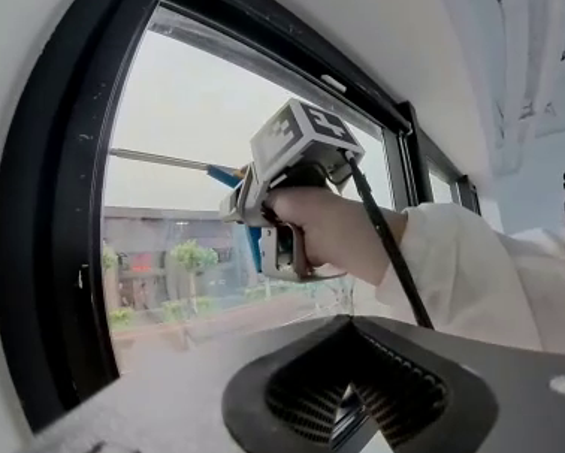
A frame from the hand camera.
How far from the camera would you say the spot at column 408, row 133 is, in millimetres? Digits only. 674
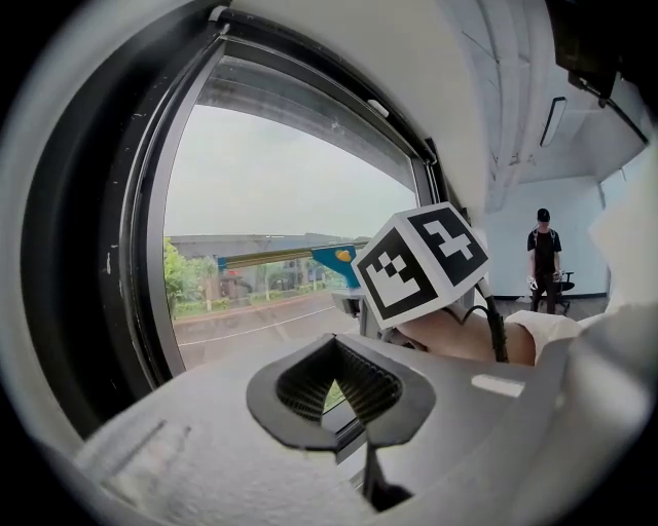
How far from the camera would you say the spot at column 304, row 348 is, in millimetres? Digits only. 83
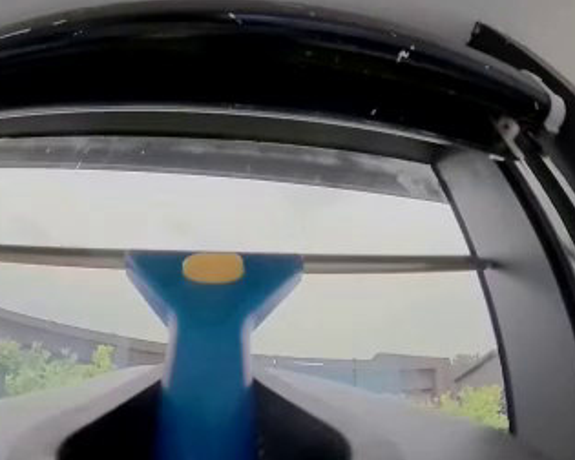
How far from the camera would you say the ribbed blue grip at column 203, row 413 is, in millimetres? Digits only. 69
